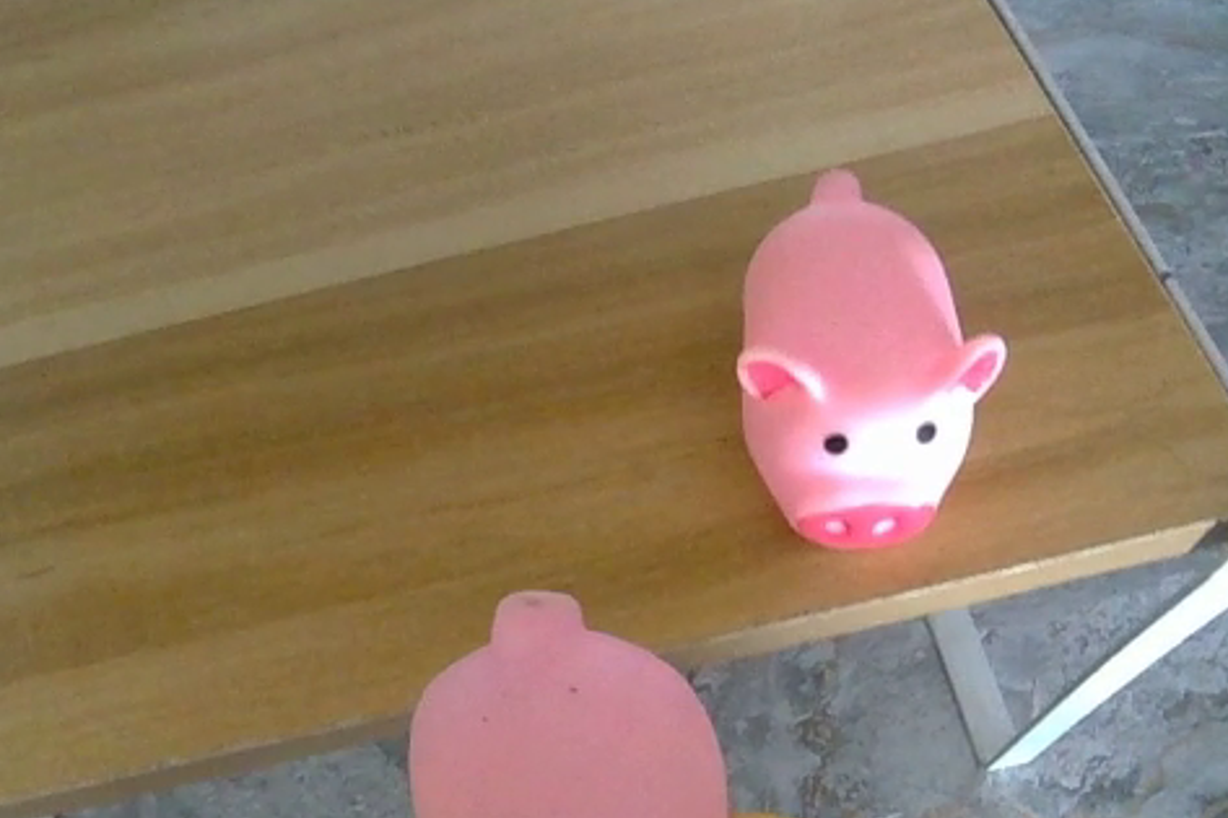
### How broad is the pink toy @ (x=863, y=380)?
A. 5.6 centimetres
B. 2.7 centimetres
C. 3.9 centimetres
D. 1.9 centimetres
C.

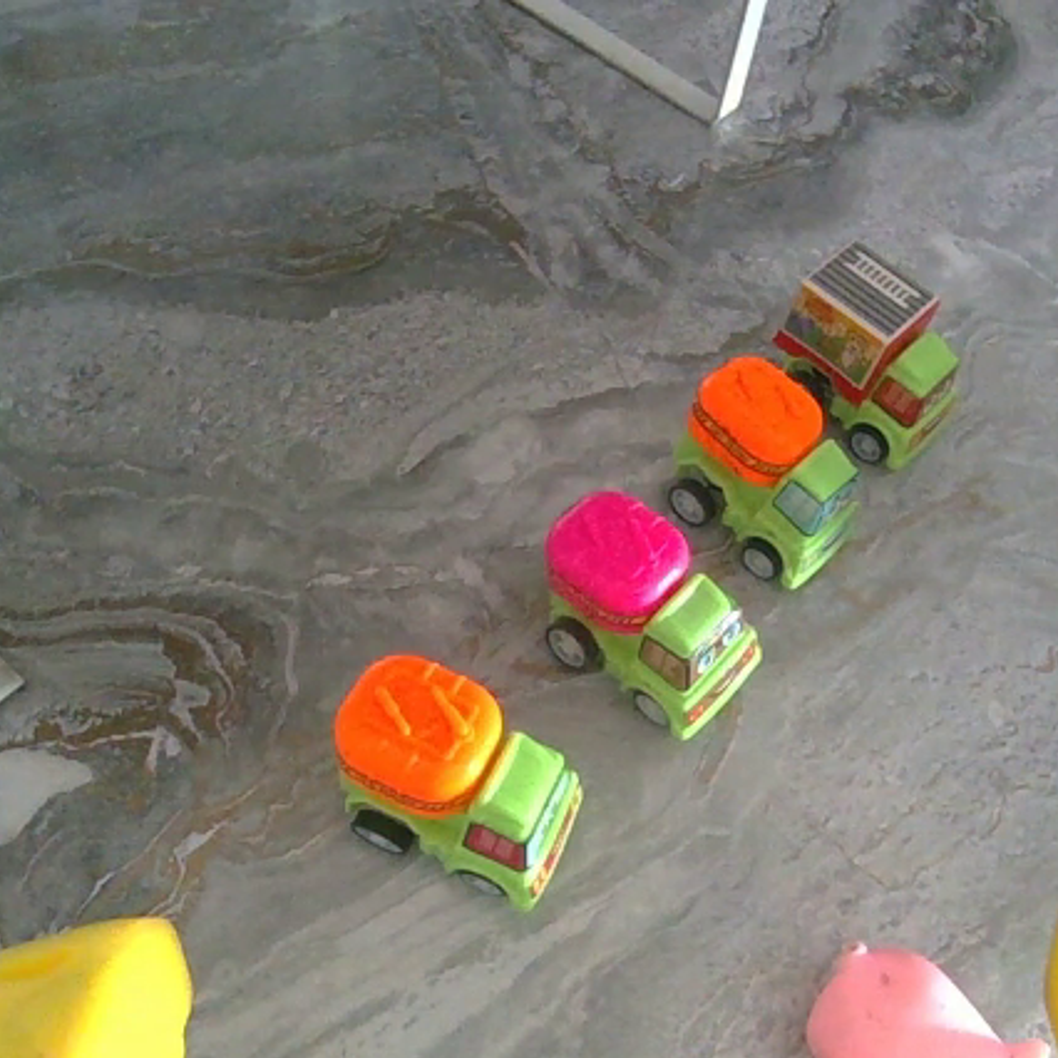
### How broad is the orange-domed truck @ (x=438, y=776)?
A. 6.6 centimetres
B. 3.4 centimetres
B.

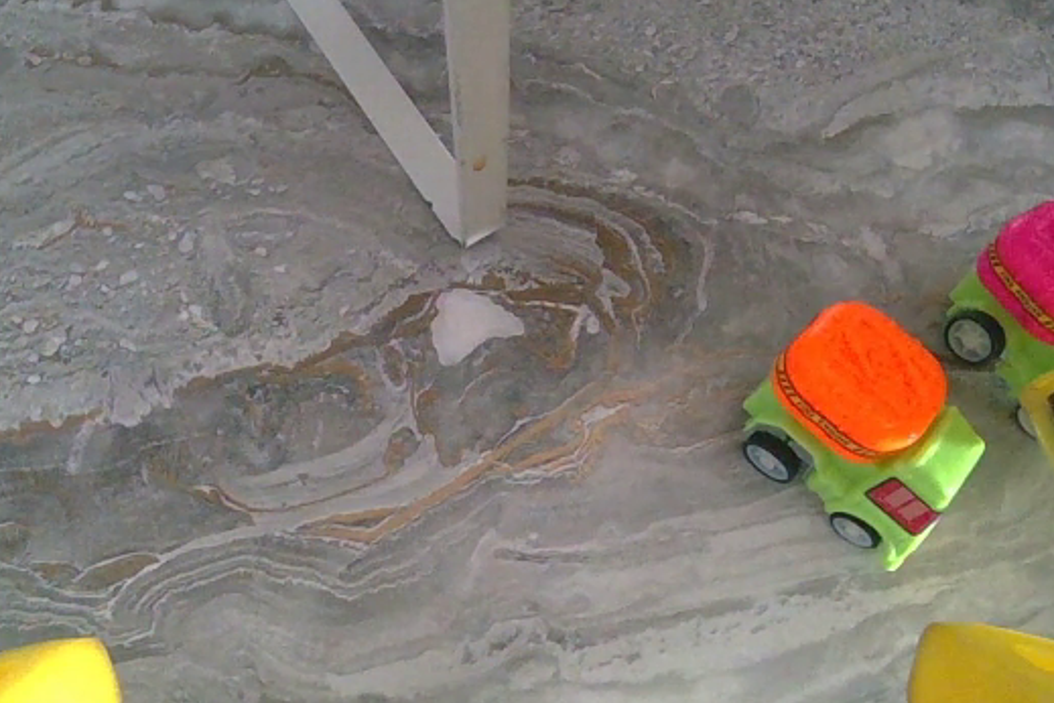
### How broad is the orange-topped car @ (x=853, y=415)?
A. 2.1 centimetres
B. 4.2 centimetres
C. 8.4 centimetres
B.

